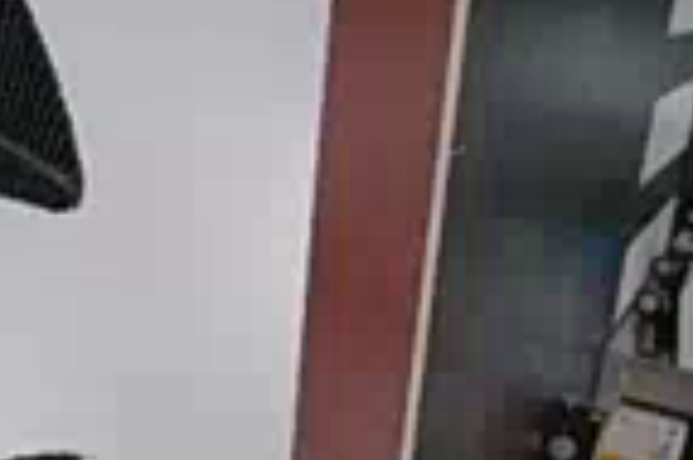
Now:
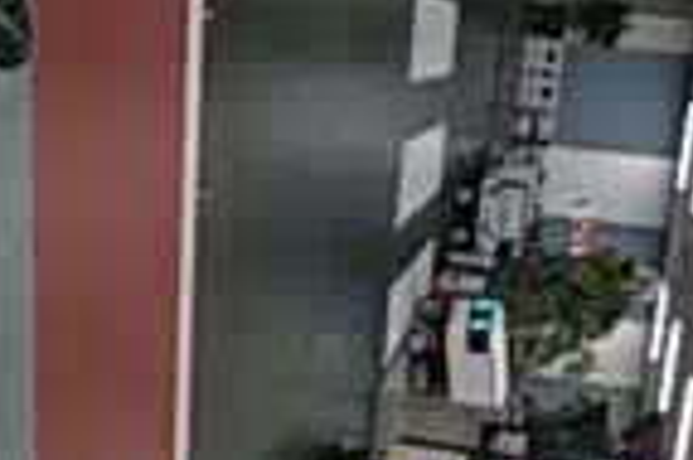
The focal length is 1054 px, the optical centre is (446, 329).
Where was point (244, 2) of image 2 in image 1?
out of view
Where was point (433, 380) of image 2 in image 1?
[661, 342]
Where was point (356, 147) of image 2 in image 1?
[607, 108]
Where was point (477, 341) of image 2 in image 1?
out of view
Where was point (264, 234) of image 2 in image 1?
[510, 191]
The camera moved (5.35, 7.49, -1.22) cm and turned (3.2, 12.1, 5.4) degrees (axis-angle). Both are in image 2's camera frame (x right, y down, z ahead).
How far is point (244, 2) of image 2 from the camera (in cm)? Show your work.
Same point in image 1: out of view, so can't triangulate
Estimated depth: about 340.8 cm
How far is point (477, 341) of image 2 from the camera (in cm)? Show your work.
Same point in image 1: out of view, so can't triangulate
Estimated depth: about 766.2 cm
